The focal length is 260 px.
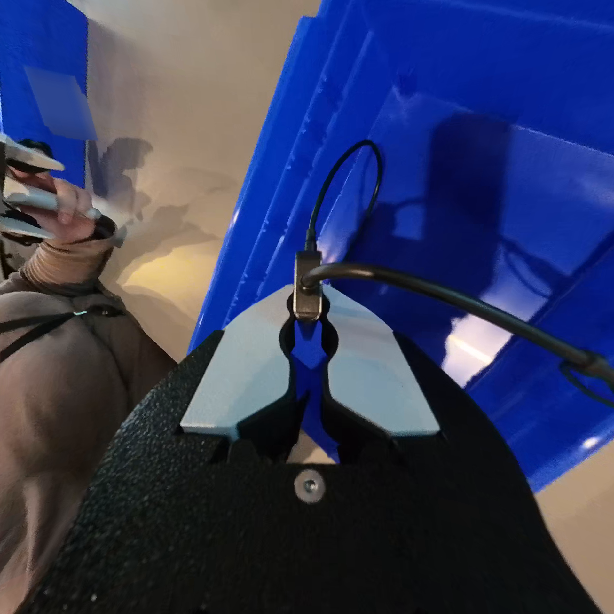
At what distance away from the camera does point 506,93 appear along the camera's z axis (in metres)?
0.152

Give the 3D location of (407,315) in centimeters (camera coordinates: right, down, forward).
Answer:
(8.7, 0.7, 22.4)

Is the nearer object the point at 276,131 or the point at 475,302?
the point at 475,302

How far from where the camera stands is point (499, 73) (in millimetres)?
142

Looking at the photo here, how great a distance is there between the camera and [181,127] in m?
0.332

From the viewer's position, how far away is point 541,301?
0.581 ft

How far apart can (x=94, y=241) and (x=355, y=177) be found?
0.411 m

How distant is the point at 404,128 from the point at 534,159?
3.63 inches

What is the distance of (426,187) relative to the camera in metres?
0.203

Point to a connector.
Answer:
[598,362]

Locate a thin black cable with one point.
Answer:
(337, 164)

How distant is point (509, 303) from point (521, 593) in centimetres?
19.3

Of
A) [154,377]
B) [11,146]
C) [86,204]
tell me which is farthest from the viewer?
[154,377]

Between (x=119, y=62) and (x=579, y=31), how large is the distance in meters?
0.531

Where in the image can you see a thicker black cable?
[465,299]

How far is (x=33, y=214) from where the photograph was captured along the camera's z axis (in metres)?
0.320

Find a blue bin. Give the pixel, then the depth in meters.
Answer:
(482,83), 0.155 meters

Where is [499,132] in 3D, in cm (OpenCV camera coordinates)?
(13.1, -11.9, 17.6)

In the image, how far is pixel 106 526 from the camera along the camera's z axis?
4.7cm

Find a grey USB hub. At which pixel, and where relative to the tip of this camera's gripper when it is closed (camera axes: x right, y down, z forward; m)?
(308,286), offset (0.000, 0.002, -0.054)

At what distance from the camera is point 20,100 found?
0.373 m

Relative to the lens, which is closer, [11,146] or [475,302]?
[475,302]
